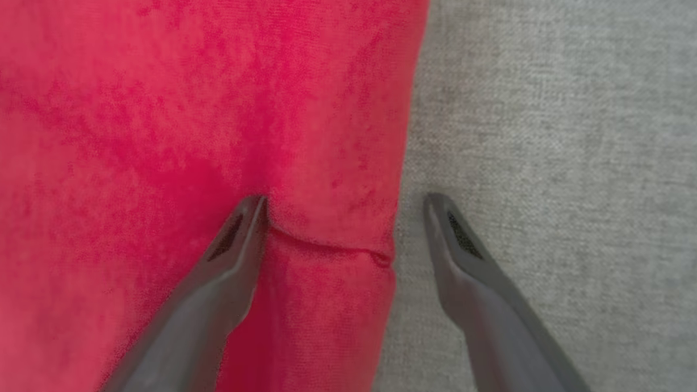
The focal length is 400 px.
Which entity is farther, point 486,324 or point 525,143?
point 525,143

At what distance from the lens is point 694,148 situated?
0.343 feet

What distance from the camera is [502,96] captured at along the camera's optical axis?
4.50 inches

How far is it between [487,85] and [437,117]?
0.66 inches

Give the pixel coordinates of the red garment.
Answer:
(85, 77)

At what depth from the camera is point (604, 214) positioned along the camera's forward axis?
111mm

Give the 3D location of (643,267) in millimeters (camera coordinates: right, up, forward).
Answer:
(81, -20, 106)

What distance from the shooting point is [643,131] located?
109 mm

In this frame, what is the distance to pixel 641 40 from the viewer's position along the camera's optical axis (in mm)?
105

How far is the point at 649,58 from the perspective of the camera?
0.11 meters

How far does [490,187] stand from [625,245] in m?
0.04

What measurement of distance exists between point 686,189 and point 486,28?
7.1cm

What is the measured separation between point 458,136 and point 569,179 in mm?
34

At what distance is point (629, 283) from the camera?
0.11 metres

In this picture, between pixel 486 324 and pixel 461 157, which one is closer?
pixel 486 324

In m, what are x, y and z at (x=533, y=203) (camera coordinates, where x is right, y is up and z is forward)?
(0.054, -0.002, 0.114)

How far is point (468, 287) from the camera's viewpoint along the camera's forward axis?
0.260 ft
